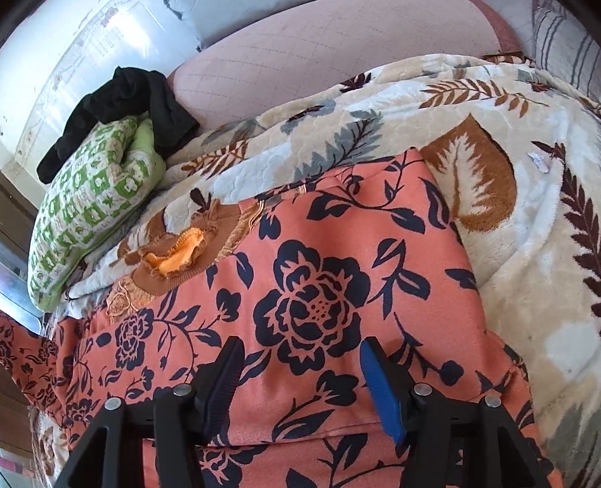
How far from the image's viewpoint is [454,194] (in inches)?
6.63

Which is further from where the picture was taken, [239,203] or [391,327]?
[239,203]

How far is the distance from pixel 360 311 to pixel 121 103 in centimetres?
57.1

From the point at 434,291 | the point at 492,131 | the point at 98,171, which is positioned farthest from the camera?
the point at 98,171

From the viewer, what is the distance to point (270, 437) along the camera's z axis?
0.097 meters

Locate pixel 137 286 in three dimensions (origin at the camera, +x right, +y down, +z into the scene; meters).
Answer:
(-0.188, 0.043, 0.241)

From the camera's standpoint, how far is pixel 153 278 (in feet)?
0.782

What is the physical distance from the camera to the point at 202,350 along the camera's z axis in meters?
0.152

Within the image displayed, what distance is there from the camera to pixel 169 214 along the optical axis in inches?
11.63

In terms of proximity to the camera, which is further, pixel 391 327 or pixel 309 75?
pixel 309 75

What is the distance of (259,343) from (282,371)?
23 mm

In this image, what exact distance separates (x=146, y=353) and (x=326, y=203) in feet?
0.628

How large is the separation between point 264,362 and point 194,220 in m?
0.197

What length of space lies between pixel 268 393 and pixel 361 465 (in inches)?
2.52

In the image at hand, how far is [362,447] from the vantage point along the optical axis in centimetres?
8.7

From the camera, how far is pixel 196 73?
352mm

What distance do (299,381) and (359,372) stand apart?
1.28 inches

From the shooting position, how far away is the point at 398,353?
0.357 ft

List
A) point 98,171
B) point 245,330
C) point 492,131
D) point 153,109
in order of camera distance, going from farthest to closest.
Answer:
1. point 153,109
2. point 98,171
3. point 492,131
4. point 245,330

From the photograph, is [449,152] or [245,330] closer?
[245,330]

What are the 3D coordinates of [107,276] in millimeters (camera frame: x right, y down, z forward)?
(-291, 39, 293)

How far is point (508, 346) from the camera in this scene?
0.087 m

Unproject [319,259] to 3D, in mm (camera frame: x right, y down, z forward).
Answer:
(11, 9, 151)
